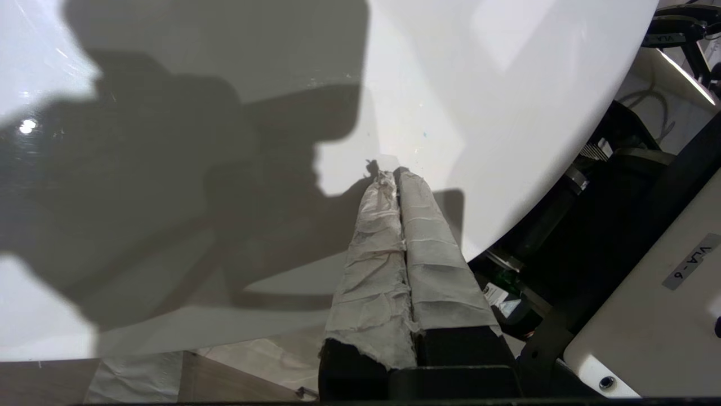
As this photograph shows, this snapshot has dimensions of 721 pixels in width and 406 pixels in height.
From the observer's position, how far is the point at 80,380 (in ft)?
1.594

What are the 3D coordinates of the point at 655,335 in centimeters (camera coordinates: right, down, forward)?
(18.2, 7.9, 22.4)

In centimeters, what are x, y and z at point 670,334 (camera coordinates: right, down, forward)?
(18.6, 7.7, 21.8)

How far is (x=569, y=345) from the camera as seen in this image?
0.866 feet

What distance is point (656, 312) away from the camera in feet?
0.755

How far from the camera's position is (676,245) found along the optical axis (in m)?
0.241

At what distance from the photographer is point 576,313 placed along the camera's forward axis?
0.278 meters

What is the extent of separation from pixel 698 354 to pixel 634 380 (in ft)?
0.121

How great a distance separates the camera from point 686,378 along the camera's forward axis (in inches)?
7.91

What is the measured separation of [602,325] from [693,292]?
56mm

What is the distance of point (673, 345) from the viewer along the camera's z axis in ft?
0.701

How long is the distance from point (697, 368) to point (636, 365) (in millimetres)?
30

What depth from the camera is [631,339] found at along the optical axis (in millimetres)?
234

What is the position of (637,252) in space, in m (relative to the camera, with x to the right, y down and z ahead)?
(0.207, 0.034, 0.272)

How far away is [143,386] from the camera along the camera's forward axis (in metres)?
0.412
